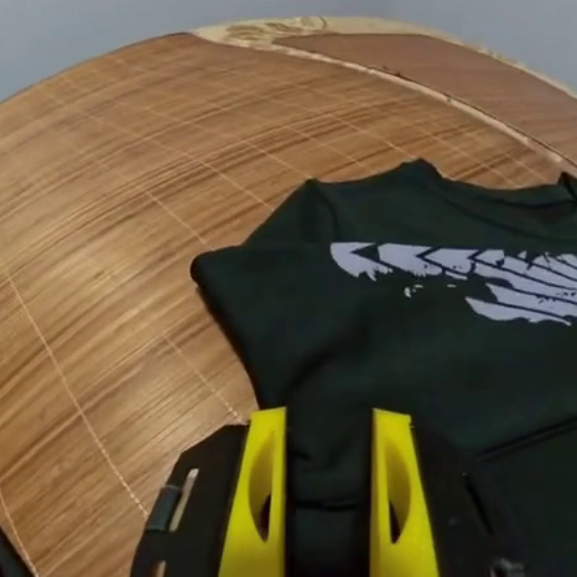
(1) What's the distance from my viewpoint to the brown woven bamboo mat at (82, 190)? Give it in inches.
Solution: It's about 15.8 in away.
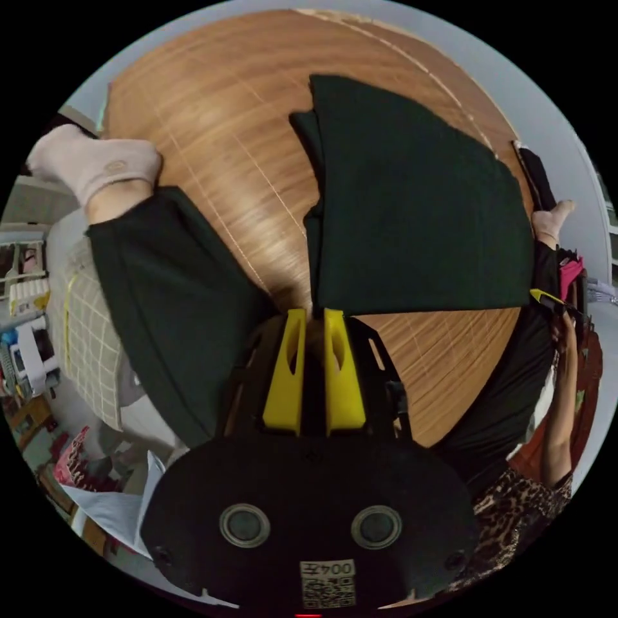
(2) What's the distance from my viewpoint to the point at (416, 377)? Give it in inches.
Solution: It's about 12.0 in away.
